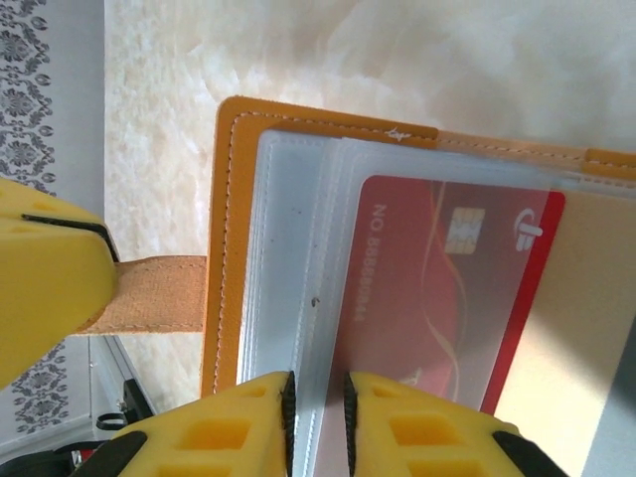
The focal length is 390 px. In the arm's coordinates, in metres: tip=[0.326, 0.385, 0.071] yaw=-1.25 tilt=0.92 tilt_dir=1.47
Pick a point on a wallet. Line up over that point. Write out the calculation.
Wallet: pixel (296, 168)
Going straight down, the gripper lands at: (320, 390)
Error right in the image: about -0.005 m
Error up in the image: about 0.053 m
Image right, in the arm's axes = (cos(yaw), sin(yaw)) = (cos(-1.25), sin(-1.25)) = (0.315, -0.949)
Image up, in the arm's axes = (-sin(yaw), cos(yaw)) = (0.949, 0.315)
Move = error right * image right + error up * image up = -0.005 * (0.315, -0.949) + 0.053 * (0.949, 0.315) = (0.049, 0.021) m
Target = tip + move = (0.326, 0.385) + (0.049, 0.021) = (0.375, 0.406) m
Distance to move = sqrt(0.049^2 + 0.021^2) = 0.053 m
Lined up to begin with (within 0.02 m)? 0.053 >= 0.02, so no
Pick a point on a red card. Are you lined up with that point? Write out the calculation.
Red card: pixel (449, 255)
Going straight down, the gripper lands at: (320, 390)
Error right in the image: about 0.018 m
Error up in the image: about 0.033 m
Image right, in the arm's axes = (cos(yaw), sin(yaw)) = (cos(-1.25), sin(-1.25)) = (0.315, -0.949)
Image up, in the arm's axes = (-sin(yaw), cos(yaw)) = (0.949, 0.315)
Move = error right * image right + error up * image up = 0.018 * (0.315, -0.949) + 0.033 * (0.949, 0.315) = (0.037, -0.007) m
Target = tip + move = (0.326, 0.385) + (0.037, -0.007) = (0.363, 0.378) m
Distance to move = sqrt(0.037^2 + (-0.007)^2) = 0.038 m
Lined up (within 0.02 m)? 0.038 >= 0.02, so no
